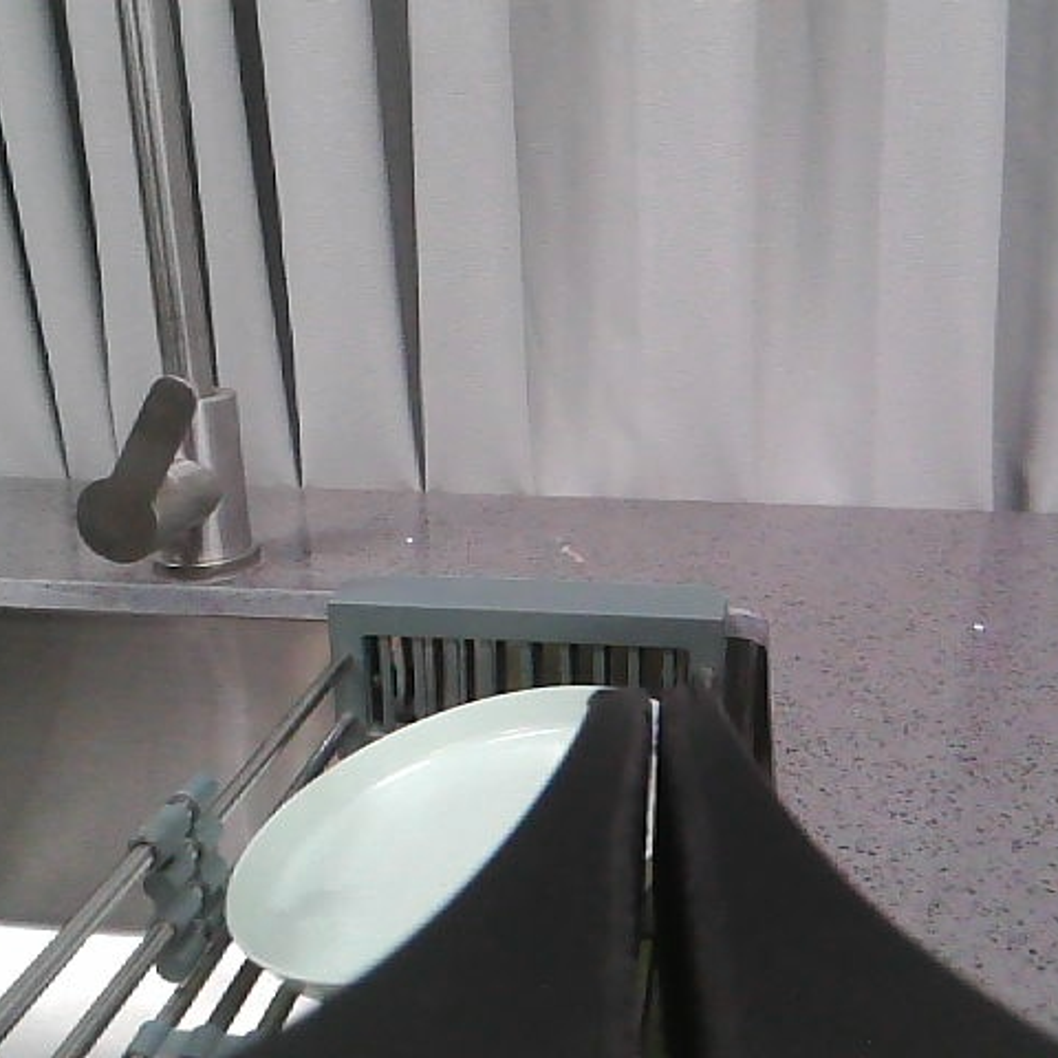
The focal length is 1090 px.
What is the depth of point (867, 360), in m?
0.657
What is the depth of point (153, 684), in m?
0.557
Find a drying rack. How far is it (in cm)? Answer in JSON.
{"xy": [422, 644], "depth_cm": 52.7}
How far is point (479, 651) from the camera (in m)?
0.525
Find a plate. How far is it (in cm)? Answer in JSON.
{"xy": [362, 858], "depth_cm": 43.6}
